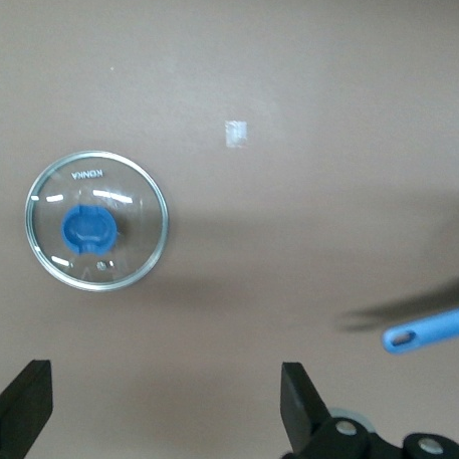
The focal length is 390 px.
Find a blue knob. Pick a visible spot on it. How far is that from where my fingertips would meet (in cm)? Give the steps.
Where the fingertips would meet: at (168, 369), depth ≈ 16.4 cm
Blue knob: at (87, 227), depth ≈ 42.5 cm
Ahead = object depth − fingertip depth = 42.5 − 16.4 = 26.1 cm
Right of the fingertips ≈ -10.4 cm
Down from the fingertips ≈ -5.7 cm
Distance = √(ahead² + right² + down²) = √(26.1² + (-10.4)² + (-5.7)²) = 28.7 cm
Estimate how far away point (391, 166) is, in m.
0.474
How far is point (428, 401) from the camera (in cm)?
53.2
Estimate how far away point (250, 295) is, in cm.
49.6
